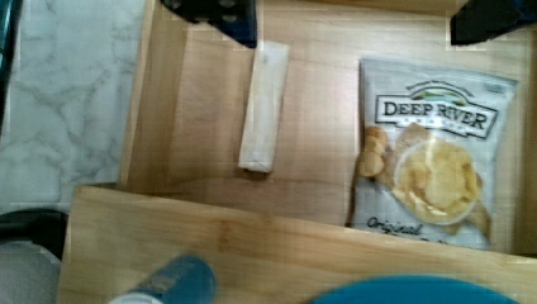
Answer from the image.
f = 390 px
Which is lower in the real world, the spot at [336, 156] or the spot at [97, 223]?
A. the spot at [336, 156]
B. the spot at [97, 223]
A. the spot at [336, 156]
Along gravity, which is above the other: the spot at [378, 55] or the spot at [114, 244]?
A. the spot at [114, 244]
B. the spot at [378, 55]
A. the spot at [114, 244]
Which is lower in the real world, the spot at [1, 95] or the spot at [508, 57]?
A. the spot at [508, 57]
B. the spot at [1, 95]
B. the spot at [1, 95]
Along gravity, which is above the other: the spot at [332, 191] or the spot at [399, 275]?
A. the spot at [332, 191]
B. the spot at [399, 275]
B. the spot at [399, 275]
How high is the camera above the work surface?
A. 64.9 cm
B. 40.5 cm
B. 40.5 cm
